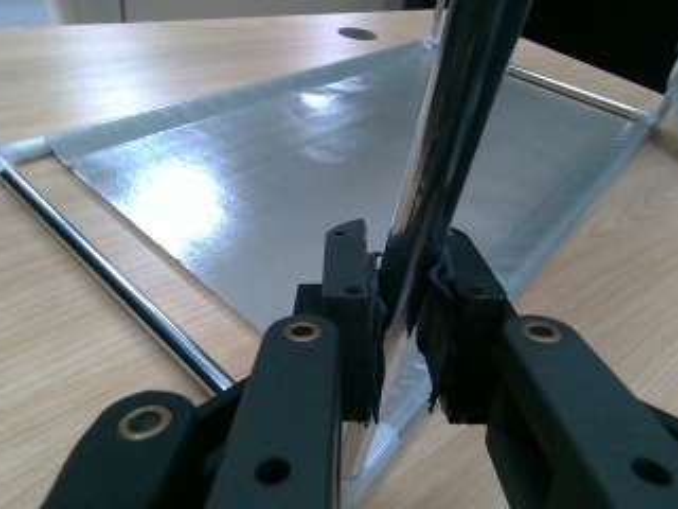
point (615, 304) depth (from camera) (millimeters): 239
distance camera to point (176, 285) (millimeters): 214
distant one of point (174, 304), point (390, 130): point (390, 130)
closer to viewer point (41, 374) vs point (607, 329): point (41, 374)
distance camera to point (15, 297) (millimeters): 197
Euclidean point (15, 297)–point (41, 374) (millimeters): 45
